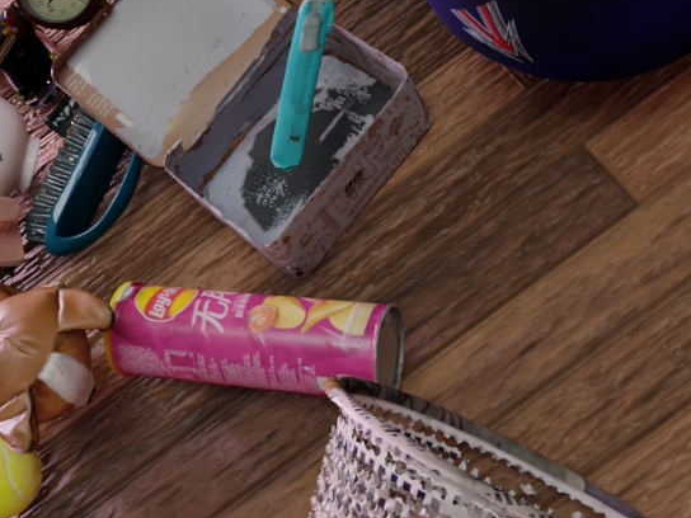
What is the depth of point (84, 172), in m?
0.948
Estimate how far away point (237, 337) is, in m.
0.811
